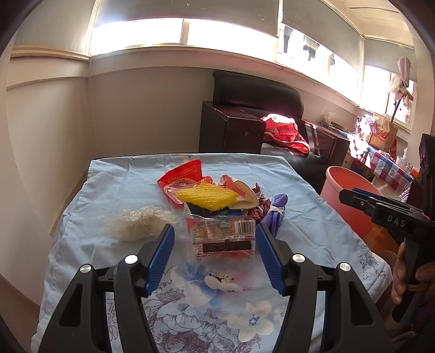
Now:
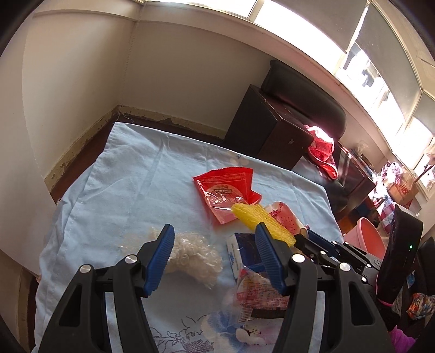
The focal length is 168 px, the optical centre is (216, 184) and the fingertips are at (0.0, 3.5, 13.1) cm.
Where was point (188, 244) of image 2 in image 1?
[147, 210]
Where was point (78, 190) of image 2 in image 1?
[73, 206]
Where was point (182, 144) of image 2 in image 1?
[143, 161]
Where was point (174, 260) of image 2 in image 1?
[138, 221]
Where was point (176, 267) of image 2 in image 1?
[142, 227]
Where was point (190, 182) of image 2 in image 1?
[153, 183]
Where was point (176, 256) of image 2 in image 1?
[139, 218]
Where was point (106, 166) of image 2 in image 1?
[90, 188]
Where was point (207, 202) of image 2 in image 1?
[166, 192]
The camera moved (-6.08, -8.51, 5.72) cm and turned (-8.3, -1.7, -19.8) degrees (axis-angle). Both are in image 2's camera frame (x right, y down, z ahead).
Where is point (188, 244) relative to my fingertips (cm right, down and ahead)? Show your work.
In image 1: (147, 210)
Lens distortion: small
Without the rotation = (147, 210) rotated by (8.3, 1.7, 19.8) degrees = (152, 162)
Shift in y = 162 - 244 = -82 px
Pixels from centre = 162 - 184 = -22 px
Depth = (focal length × move down - pixels from centre × move ahead) / shift = (168 × (-8.51) - (-22) × 5.72) / (-82) = (-1429.68 - (-125.84)) / (-82) = -1303.84 / (-82) = 15.9 cm
Right of the camera ≈ -2.8 cm
Down from the camera ≈ 6.0 cm
From the fingertips = (right, down, depth) - fingertips = (-2.8, 6.0, 15.9) - (0.0, 3.5, 13.1) = (-2.8, 2.5, 2.8) cm
Between the fingers? no
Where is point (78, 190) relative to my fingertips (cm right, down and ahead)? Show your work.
In image 1: (73, 206)
Lens distortion: too large to triangulate
Estimated depth ≈ 16.2 cm
Right of the camera ≈ -17.6 cm
Down from the camera ≈ 0.7 cm
From the fingertips = (right, down, depth) - fingertips = (-17.6, 0.7, 16.2) - (0.0, 3.5, 13.1) = (-17.6, -2.8, 3.1) cm
Between the fingers? no
